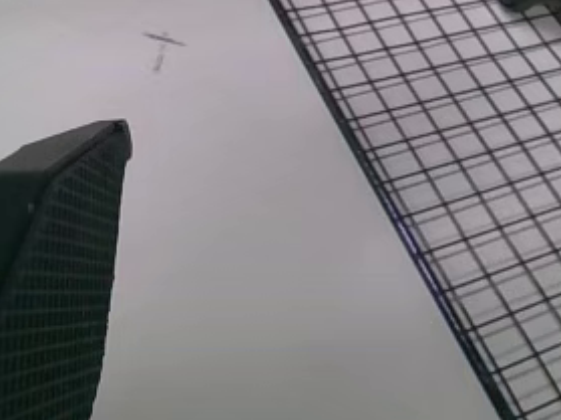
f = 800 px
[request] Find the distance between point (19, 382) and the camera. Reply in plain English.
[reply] It's roughly 6.9 cm from the lens.
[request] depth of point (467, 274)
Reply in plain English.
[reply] Around 23.3 cm.
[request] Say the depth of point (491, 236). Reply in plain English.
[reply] About 24.0 cm.
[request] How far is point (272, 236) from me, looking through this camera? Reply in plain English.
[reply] It's about 23.0 cm away.
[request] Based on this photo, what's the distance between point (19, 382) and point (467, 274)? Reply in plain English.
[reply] The distance is about 18.1 cm.
